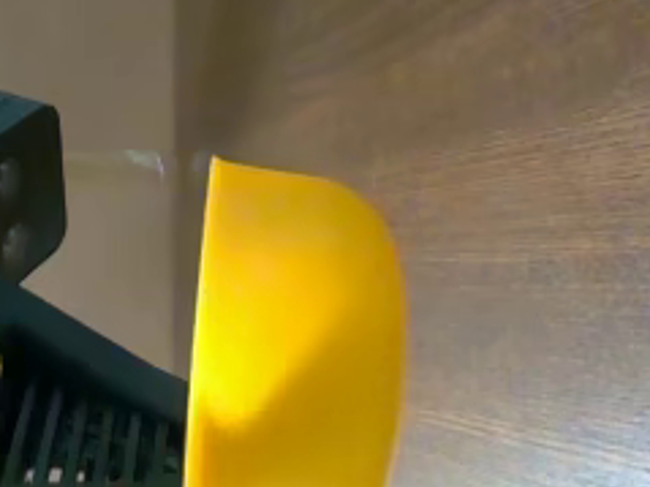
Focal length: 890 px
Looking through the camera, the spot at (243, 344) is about 11 cm away.
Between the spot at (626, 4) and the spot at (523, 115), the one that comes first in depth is the spot at (626, 4).
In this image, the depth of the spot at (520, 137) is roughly 35 cm.
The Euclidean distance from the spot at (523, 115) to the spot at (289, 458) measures 26 cm.
